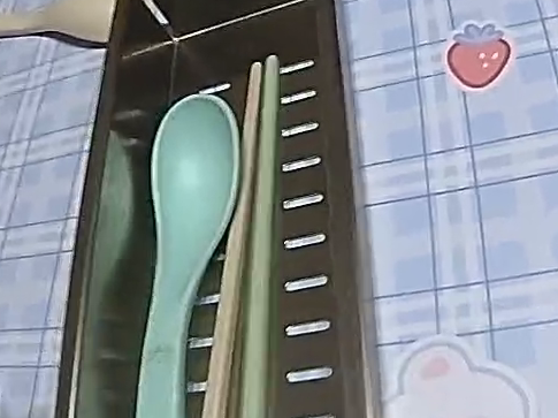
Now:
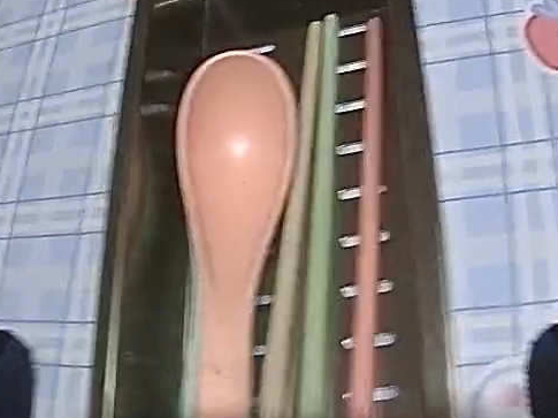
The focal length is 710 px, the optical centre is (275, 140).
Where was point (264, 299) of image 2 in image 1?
[210, 299]
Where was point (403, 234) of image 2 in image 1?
[334, 235]
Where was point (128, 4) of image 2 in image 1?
[103, 54]
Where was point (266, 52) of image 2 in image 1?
[222, 89]
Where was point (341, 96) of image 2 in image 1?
[284, 122]
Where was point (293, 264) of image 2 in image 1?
[237, 266]
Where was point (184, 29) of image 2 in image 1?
[154, 74]
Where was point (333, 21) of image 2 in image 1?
[273, 60]
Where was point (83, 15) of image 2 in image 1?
[67, 66]
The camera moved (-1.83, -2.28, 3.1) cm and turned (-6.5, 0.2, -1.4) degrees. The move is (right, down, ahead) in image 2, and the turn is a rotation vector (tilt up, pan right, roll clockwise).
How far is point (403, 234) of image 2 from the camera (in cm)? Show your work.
Same point in image 1: (334, 235)
Lens distortion: small
Without the rotation = (334, 235) rotated by (6.5, -0.2, 1.4) degrees = (330, 155)
Shift in y = 155 − 234 = -79 px
Pixels from centre = 155 − 140 = 15 px
Depth = (focal length × move down − pixels from centre × move ahead) ÷ shift = (710 × (-2.28) − 15 × 3.1) ÷ (-79) = (-1618.8 − 46.5) ÷ (-79) = -1665.3 ÷ (-79) = 21.1 cm
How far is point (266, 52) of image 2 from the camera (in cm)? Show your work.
Same point in image 1: (222, 89)
Lens distortion: small
Without the rotation = (222, 89) rotated by (6.5, -0.2, 1.4) degrees = (221, 6)
Shift in y = 6 − 52 = -46 px
Pixels from centre = 6 − 140 = -134 px
Depth = (focal length × move down − pixels from centre × move ahead) ÷ shift = (710 × (-2.28) − (-134) × 3.1) ÷ (-46) = (-1618.8 − (-415.4)) ÷ (-46) = -1203.4 ÷ (-46) = 26.2 cm
